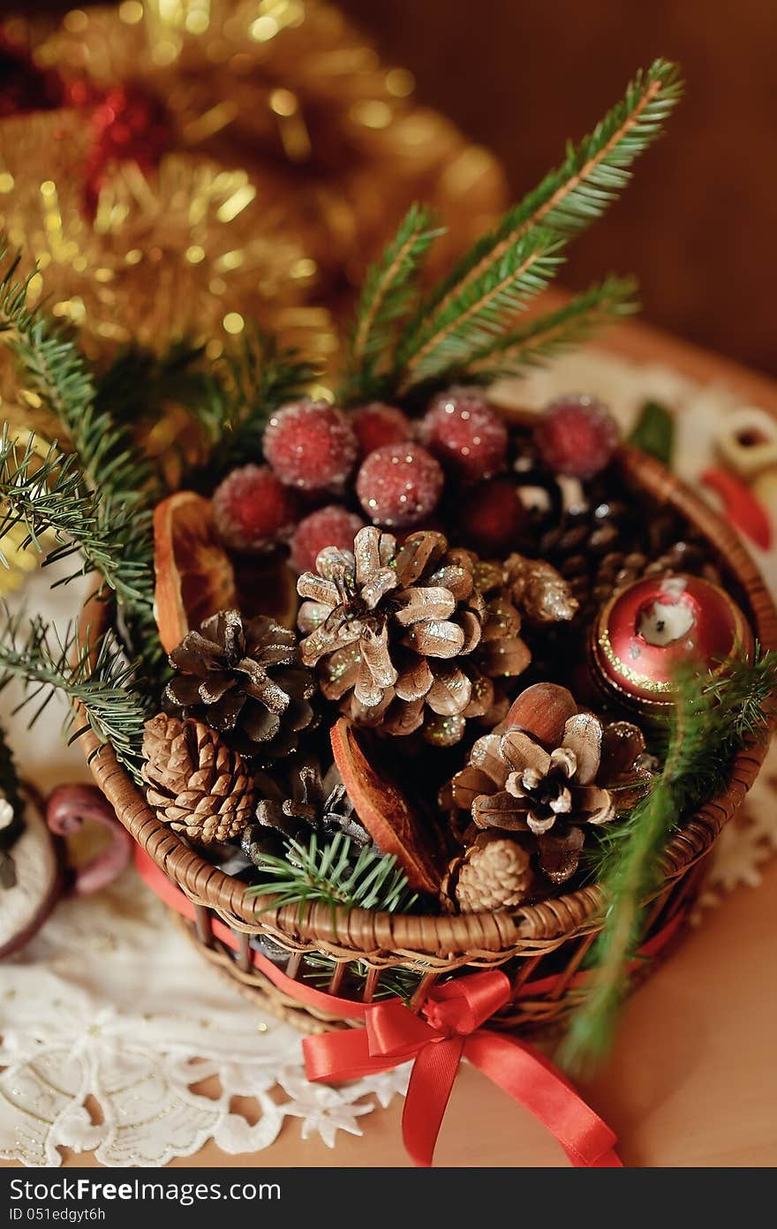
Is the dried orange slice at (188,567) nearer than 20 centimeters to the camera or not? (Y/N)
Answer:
N.
